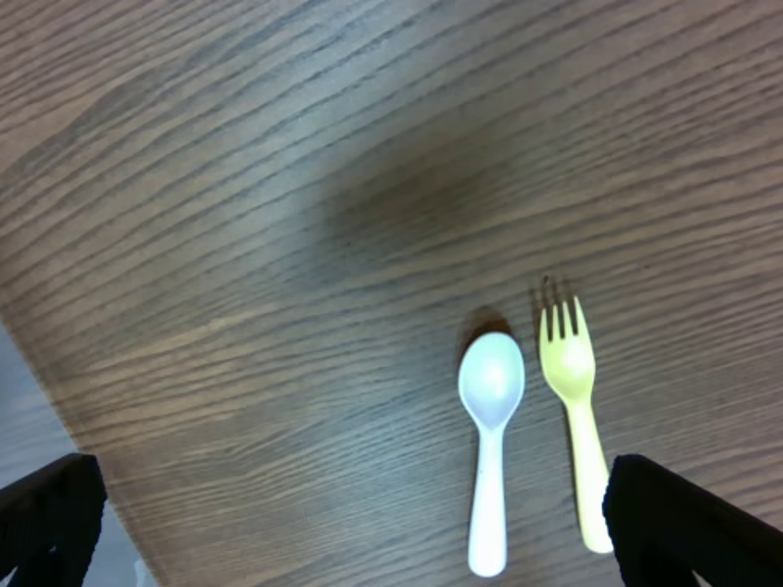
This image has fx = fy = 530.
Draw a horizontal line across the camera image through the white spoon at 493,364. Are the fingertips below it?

Yes.

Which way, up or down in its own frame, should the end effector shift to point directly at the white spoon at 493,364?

Down.

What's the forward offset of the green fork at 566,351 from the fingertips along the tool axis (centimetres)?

15.1 centimetres.

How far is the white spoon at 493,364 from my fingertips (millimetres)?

179 millimetres.

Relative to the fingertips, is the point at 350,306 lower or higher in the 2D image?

Higher.

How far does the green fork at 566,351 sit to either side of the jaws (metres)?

Right 0.107 metres.

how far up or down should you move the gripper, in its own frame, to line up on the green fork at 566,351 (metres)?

Down 0.062 metres.

